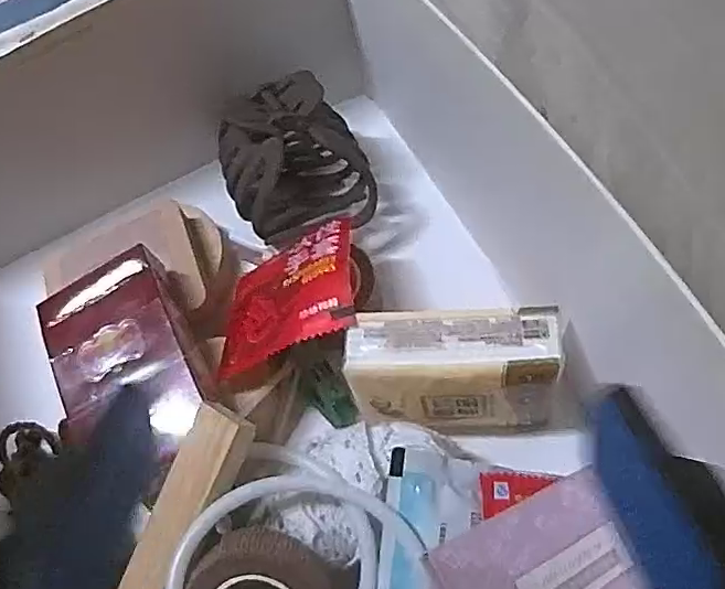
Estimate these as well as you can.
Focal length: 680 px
**Question:** So how far away from us is point (286, 516) in this picture in m?
**Answer:** 0.226 m

**Question:** For this image, determine the depth of point (694, 531). Measure in m.
**Answer:** 0.085 m

**Question:** At what distance from the camera does point (447, 556) appear in m?
**Answer:** 0.205 m

